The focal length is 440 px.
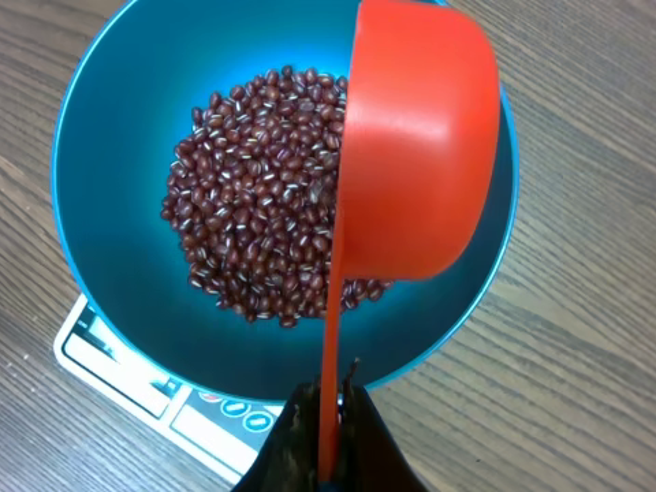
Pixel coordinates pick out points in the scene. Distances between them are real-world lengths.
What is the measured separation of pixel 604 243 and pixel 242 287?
20.6cm

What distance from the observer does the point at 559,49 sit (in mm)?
258

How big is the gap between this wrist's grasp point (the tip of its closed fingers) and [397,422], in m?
0.17

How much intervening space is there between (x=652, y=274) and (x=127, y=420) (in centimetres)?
31.5

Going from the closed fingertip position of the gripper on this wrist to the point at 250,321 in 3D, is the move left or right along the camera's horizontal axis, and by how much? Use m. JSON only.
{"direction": "left", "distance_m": 0.038}

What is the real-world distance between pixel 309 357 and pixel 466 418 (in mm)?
120

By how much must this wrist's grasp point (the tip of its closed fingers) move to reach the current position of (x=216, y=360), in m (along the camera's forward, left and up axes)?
(0.079, 0.046, -0.010)

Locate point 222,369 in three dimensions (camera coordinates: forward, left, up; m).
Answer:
(0.168, 0.040, -0.047)

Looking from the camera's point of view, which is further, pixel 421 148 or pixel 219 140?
pixel 219 140

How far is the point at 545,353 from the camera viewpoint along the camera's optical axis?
250mm

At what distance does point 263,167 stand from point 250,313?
2.66 inches

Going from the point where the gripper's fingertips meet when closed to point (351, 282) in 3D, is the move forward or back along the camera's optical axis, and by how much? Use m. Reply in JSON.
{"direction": "forward", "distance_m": 0.113}

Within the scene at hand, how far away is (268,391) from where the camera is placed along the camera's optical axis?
0.516 feet

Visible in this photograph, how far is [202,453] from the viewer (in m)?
0.24

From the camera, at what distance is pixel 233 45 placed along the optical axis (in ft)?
0.65

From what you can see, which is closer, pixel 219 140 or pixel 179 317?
pixel 179 317

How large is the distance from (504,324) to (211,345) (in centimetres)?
16.4

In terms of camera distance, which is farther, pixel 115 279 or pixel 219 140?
pixel 219 140

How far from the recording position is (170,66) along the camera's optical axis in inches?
7.48

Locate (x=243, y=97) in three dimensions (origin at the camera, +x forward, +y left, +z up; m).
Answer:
(0.216, 0.041, 0.072)

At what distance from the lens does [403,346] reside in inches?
6.54

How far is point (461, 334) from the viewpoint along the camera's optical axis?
252 mm

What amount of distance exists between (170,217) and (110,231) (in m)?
0.03

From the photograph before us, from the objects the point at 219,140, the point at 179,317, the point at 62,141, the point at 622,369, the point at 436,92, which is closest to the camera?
the point at 436,92

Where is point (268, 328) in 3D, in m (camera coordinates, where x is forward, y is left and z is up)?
(0.207, 0.027, -0.038)

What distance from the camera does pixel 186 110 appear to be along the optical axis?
211 mm

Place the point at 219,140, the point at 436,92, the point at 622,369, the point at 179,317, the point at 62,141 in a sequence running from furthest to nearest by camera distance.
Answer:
the point at 622,369
the point at 219,140
the point at 179,317
the point at 62,141
the point at 436,92
